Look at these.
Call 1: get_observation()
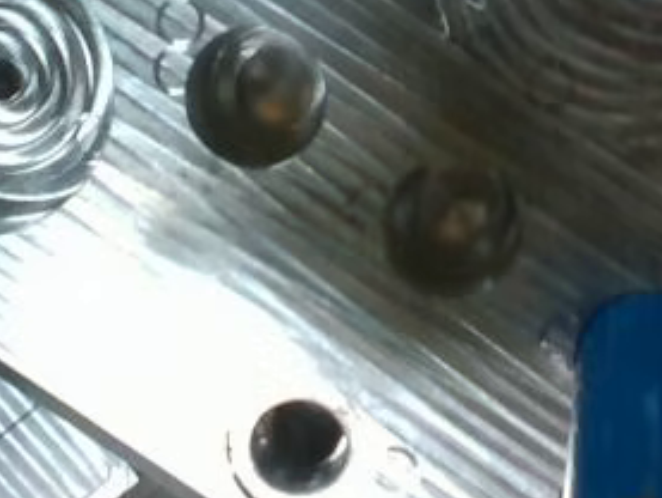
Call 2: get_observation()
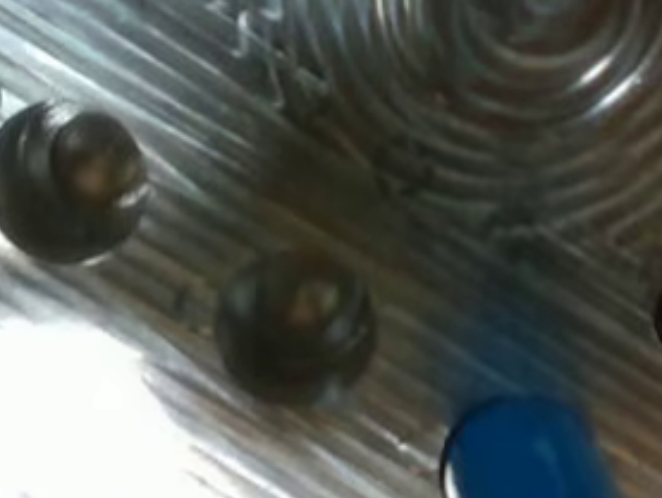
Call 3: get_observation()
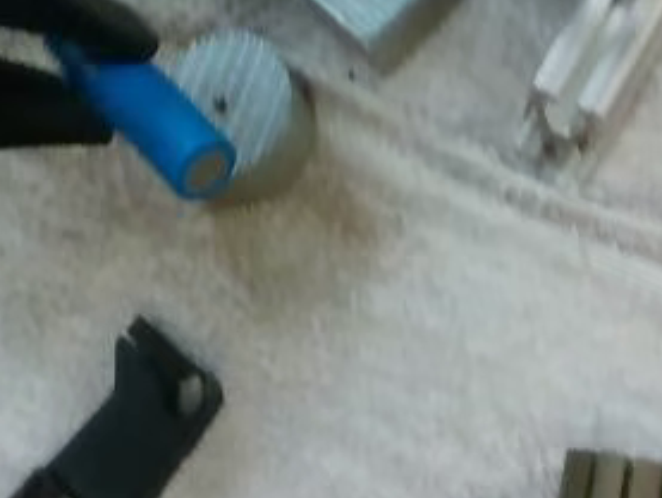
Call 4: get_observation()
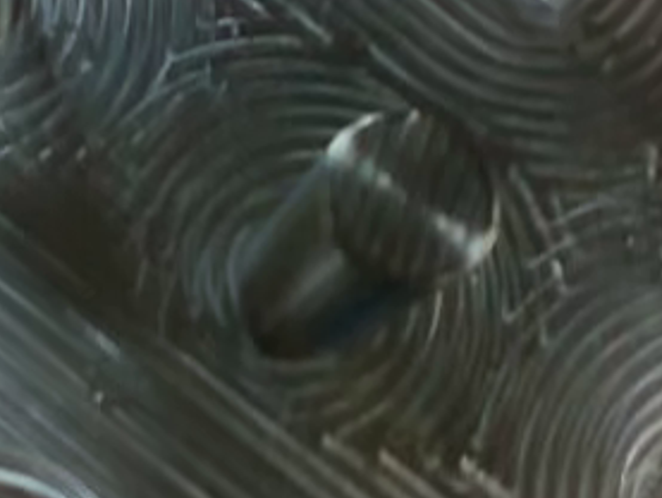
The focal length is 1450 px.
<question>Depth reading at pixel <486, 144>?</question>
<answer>7.0 in</answer>
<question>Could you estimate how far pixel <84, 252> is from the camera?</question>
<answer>6.5 in</answer>
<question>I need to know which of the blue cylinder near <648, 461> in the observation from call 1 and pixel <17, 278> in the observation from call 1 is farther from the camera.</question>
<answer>pixel <17, 278> in the observation from call 1</answer>
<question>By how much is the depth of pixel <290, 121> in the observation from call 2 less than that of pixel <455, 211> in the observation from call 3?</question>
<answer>12.4 in</answer>
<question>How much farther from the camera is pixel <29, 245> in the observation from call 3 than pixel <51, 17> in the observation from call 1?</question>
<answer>12.7 in</answer>
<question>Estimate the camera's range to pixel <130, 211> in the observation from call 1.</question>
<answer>7.7 in</answer>
